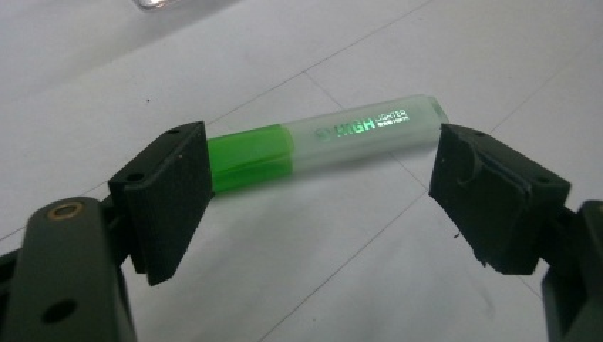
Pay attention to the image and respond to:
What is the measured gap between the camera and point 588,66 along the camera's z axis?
195mm

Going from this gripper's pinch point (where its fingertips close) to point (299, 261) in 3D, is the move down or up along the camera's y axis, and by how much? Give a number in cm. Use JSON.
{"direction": "down", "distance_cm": 4.1}

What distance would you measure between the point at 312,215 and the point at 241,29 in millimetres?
126

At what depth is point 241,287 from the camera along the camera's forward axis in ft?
0.388

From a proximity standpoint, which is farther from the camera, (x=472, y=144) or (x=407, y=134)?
(x=407, y=134)

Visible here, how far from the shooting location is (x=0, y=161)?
135 mm

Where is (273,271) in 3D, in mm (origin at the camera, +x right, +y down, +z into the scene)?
(-11, 40, 122)

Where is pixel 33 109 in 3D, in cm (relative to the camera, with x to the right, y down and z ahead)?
(-13.0, -3.0, 14.9)

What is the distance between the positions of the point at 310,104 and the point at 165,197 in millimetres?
104

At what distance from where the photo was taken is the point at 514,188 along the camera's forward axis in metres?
0.072

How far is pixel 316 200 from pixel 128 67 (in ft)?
0.410

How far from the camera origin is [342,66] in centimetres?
17.9

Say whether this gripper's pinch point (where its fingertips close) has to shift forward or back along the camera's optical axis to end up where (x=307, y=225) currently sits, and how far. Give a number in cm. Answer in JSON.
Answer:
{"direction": "forward", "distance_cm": 2.4}

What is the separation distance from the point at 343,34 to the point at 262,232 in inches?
5.30

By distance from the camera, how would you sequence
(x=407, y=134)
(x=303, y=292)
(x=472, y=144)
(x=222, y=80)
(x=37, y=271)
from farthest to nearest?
(x=222, y=80) > (x=407, y=134) > (x=303, y=292) > (x=472, y=144) > (x=37, y=271)

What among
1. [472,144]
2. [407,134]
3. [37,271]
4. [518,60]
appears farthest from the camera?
[518,60]

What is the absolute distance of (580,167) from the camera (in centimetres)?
15.7

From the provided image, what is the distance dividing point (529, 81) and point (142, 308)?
0.233 m

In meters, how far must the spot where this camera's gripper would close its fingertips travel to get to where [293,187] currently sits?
0.036

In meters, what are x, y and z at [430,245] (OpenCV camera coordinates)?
(0.055, 0.032, 0.132)

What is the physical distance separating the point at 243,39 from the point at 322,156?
0.096m

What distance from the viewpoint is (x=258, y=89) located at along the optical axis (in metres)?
0.166

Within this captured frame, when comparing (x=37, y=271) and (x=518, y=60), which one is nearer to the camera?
(x=37, y=271)

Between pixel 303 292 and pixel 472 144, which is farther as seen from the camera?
pixel 303 292

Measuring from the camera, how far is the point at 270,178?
0.444ft

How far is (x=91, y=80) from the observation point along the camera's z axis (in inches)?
6.30

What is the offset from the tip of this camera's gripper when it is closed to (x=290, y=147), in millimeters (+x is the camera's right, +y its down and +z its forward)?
(-9, -6, 27)
